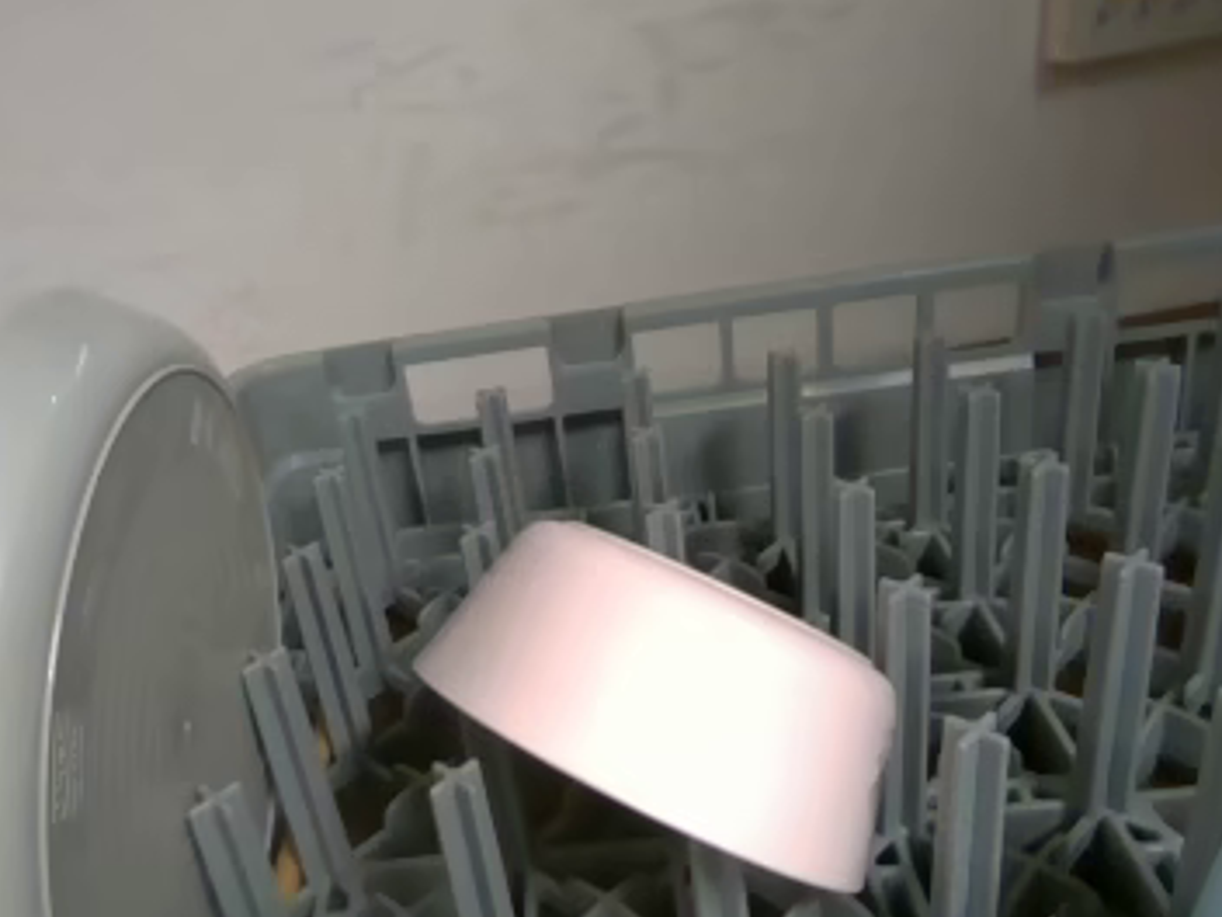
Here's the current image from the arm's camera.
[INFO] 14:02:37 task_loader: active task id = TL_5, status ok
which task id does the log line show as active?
The active task id is TL_5.
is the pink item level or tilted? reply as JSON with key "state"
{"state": "tilted"}
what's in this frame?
A pale pink bowl sits tilted on the pegs of a grey plastic dish rack, with a larger grey-white dish standing at the left and a plain light-coloured surface behind.
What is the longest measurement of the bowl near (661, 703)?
Approximately 0.105 m
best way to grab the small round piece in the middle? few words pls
Pinch it by the rim or side wall, lift clear of the pegs.
